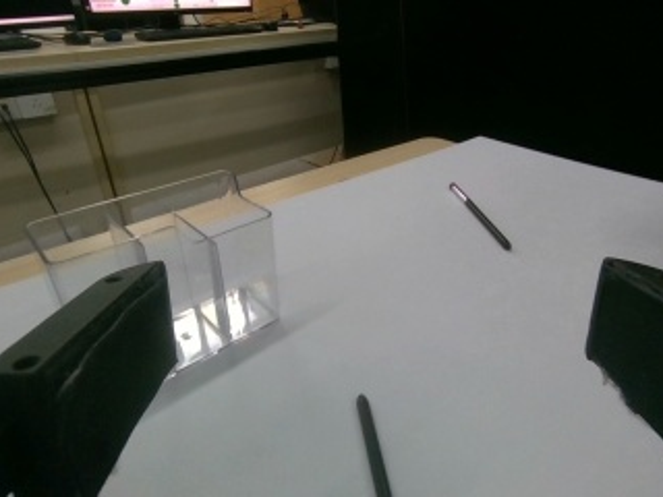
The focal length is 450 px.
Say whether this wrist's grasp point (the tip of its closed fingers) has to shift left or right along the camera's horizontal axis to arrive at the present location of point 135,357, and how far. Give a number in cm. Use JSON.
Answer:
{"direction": "left", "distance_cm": 4.4}

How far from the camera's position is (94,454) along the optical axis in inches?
2.57

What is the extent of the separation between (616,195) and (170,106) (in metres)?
1.369

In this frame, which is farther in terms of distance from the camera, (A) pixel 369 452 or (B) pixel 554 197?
(B) pixel 554 197

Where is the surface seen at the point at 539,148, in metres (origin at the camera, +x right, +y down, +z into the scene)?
(0.557, -0.269, 1.192)

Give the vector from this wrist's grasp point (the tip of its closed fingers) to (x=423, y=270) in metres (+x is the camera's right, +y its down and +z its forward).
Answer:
(0.069, 0.011, 0.273)

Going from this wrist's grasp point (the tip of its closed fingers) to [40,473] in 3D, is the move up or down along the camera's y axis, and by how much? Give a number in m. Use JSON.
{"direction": "down", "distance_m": 0.022}

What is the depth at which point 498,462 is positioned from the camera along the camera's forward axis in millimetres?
229

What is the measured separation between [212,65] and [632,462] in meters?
1.153

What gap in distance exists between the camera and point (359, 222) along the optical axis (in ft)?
1.529

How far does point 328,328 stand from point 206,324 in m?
0.086

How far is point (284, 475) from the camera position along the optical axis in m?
0.226

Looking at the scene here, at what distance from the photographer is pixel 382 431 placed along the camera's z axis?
24.7 cm

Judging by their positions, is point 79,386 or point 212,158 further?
point 212,158

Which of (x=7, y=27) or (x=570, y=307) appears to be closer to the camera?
(x=570, y=307)

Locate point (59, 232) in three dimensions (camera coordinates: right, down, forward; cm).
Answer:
(-15.6, -0.9, 25.7)

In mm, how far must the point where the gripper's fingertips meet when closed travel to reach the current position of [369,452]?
156

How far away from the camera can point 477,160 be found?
62.1 cm

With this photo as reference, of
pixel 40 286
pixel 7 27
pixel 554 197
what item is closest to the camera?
pixel 40 286

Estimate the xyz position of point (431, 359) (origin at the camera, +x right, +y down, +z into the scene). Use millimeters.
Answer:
(66, 73, 294)

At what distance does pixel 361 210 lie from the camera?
1.615 feet

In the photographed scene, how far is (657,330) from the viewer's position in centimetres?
7.3

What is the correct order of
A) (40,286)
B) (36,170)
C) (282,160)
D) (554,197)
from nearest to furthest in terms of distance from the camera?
(40,286) → (554,197) → (36,170) → (282,160)

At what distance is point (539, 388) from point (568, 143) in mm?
1034

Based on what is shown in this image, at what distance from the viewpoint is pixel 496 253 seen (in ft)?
1.334

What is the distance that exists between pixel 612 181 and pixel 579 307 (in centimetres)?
29.0

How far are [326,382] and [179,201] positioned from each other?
15.4 centimetres
